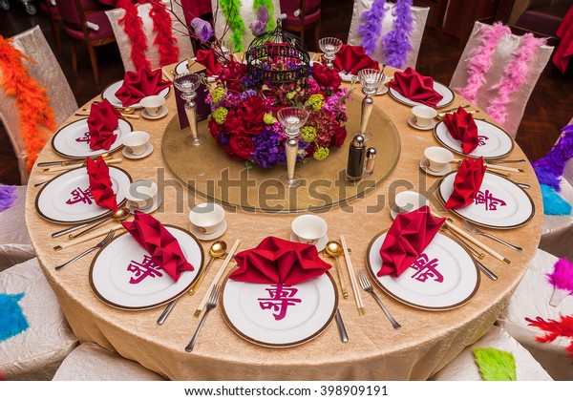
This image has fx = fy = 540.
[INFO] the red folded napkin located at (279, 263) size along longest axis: 0.23 metres
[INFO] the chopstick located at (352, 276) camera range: 1.38 metres
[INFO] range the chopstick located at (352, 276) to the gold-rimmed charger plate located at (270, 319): 0.25 metres
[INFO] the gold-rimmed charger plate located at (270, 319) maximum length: 0.27 metres
